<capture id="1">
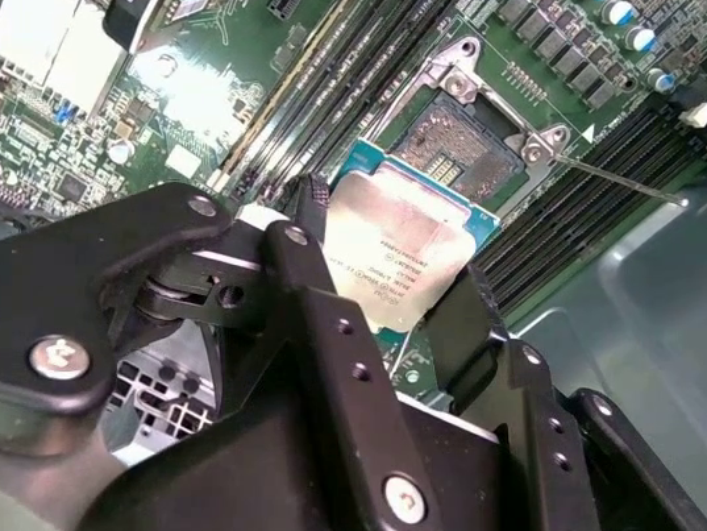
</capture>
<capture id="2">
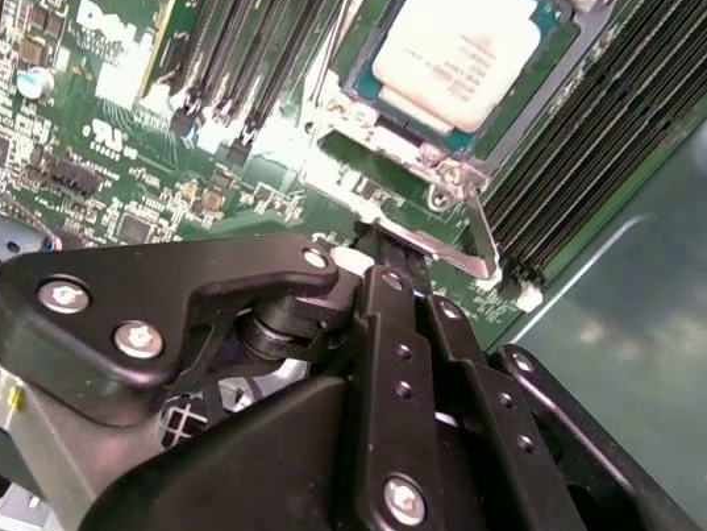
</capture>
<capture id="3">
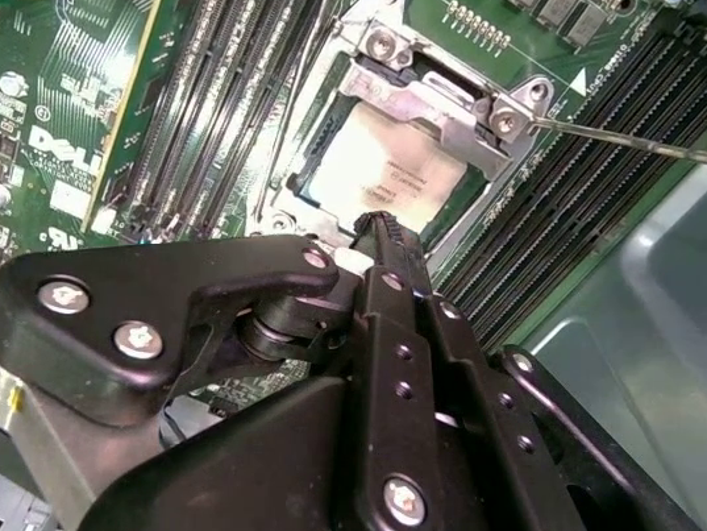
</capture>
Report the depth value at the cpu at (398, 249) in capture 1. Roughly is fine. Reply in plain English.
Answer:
Around 0.15 meters.
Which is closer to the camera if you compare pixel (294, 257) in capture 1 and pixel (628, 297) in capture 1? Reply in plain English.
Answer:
Closer: pixel (294, 257) in capture 1
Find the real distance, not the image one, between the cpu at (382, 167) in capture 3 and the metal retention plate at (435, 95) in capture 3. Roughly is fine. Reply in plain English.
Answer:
Around 0.03 meters, point to point.
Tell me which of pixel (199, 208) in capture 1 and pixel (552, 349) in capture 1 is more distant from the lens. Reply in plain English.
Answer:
Pixel (552, 349) in capture 1 is further away.
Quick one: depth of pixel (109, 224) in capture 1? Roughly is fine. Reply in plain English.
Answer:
Roughly 0.09 meters.
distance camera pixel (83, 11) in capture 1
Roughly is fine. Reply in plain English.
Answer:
It's 0.20 meters away.
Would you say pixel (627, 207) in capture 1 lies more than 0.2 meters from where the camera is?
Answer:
Yes.
